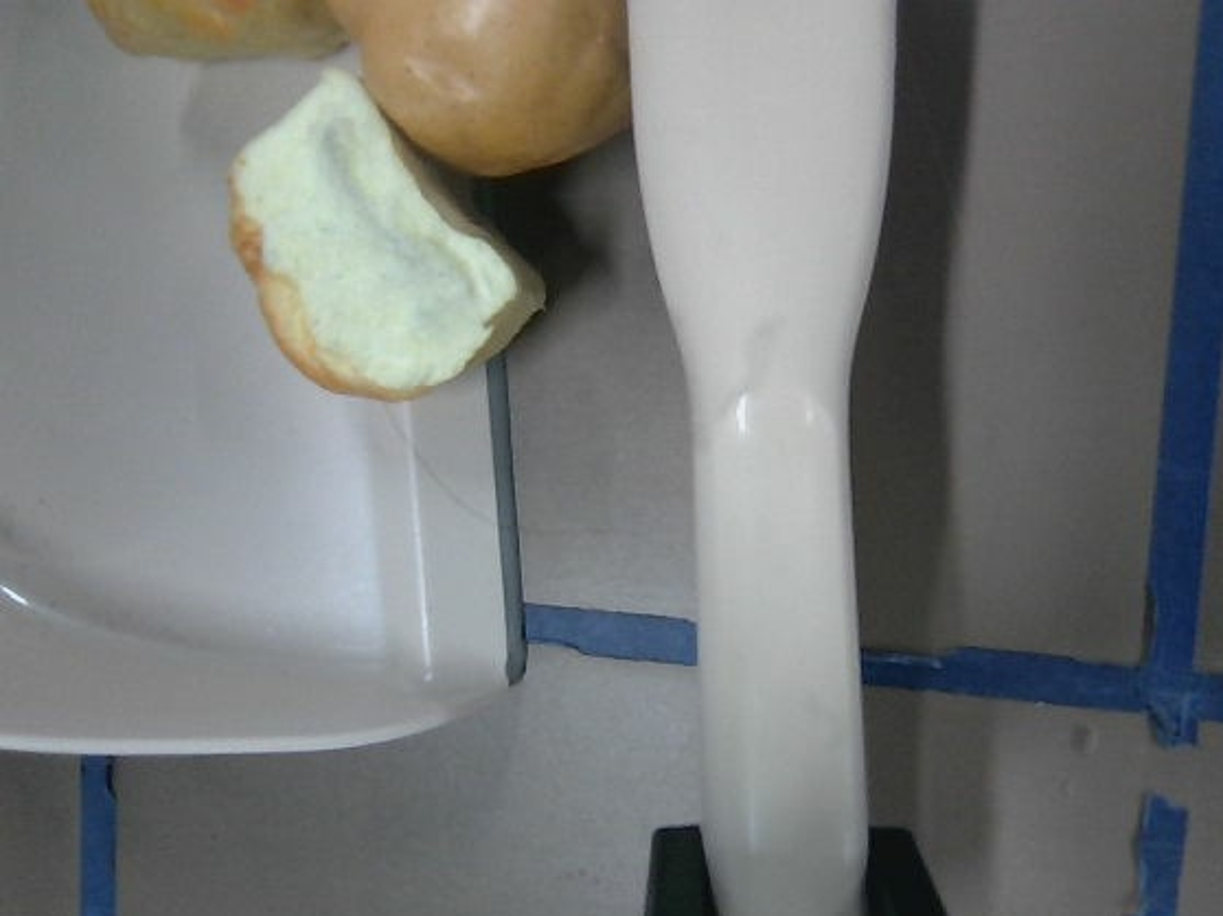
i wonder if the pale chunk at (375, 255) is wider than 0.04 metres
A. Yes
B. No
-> A
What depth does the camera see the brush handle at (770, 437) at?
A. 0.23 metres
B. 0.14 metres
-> B
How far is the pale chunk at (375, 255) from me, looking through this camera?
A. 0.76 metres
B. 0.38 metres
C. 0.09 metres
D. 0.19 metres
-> D
